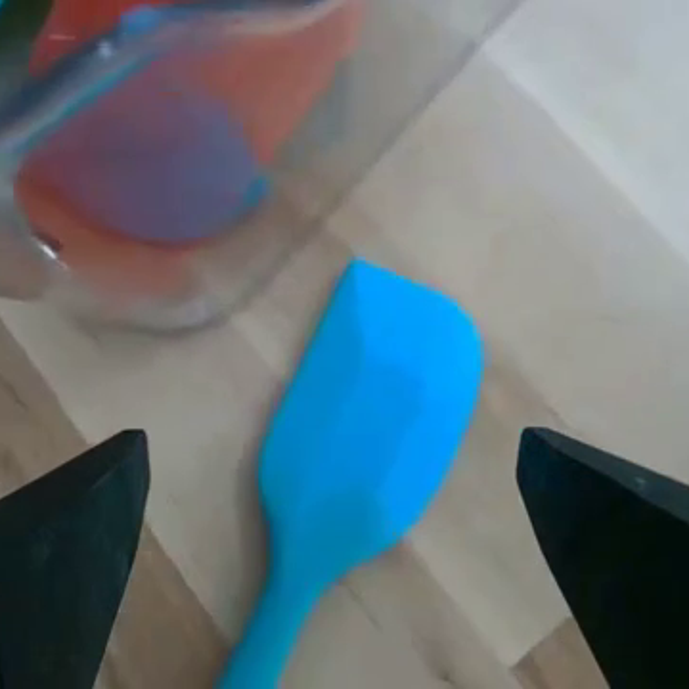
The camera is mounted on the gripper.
You point straight at the handle after moving 1.0 centimeters left and 3.8 centimeters down.
Right now, the blue spatula at [374, 414] is 2.7 centimeters from the gripper tips.
The camera is separated from the handle by 12.8 centimeters.
